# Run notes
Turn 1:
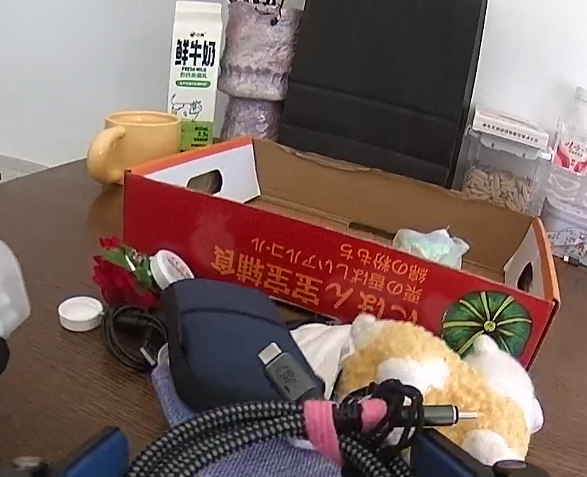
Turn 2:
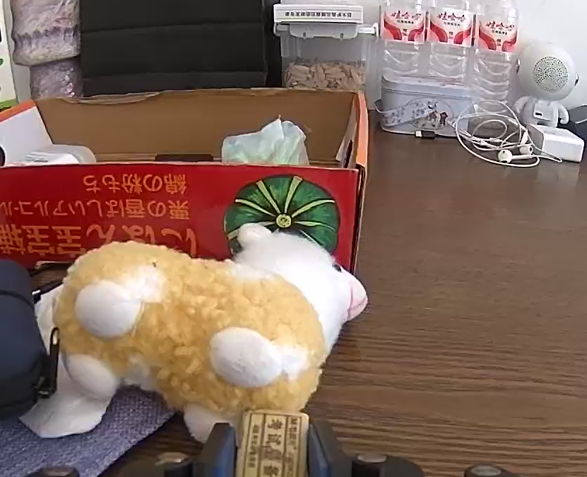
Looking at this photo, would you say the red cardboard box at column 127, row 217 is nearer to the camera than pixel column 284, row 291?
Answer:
No.
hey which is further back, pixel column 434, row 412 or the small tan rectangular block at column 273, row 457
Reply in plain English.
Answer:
I'd go with pixel column 434, row 412.
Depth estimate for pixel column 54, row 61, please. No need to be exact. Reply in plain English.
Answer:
It's about 26 inches away.
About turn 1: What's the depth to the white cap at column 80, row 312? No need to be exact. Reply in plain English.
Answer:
About 13 inches.
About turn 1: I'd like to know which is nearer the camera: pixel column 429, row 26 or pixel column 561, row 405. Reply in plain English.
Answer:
Pixel column 561, row 405 is closest.
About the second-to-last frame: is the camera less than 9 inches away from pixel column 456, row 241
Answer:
No.
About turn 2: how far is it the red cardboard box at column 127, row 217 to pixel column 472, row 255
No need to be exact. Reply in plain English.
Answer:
Roughly 9 inches in a straight line.
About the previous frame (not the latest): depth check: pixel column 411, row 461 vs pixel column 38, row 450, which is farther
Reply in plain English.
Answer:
Pixel column 38, row 450.
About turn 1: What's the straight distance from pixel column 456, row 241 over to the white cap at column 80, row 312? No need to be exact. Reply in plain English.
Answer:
About 12 inches, straight-line.
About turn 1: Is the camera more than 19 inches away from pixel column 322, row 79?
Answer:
Yes.
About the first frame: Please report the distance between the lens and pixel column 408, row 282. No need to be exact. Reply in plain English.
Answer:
Roughly 13 inches from the viewpoint.
